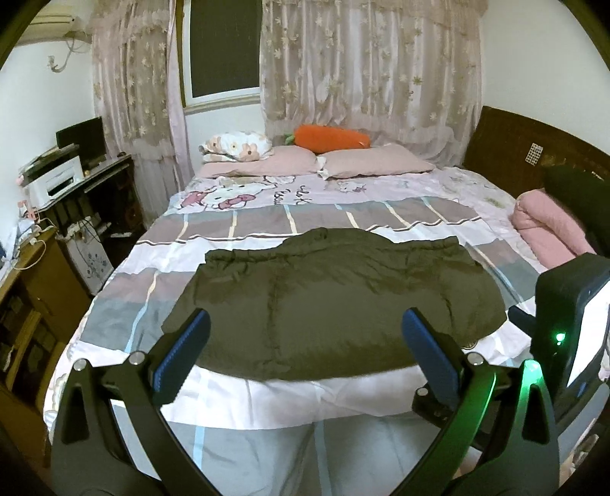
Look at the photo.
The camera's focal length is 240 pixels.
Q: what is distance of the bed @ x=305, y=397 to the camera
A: 30cm
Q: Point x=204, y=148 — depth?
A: 110cm
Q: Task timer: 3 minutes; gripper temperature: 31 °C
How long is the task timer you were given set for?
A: The task timer is set for 3 minutes.
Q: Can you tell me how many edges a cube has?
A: A cube has 12 edges.
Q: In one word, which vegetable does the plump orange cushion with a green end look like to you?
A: Carrot
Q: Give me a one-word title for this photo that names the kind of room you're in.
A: Bedroom
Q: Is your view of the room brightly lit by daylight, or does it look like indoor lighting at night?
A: It looks like indoor lighting, as the window is dark.
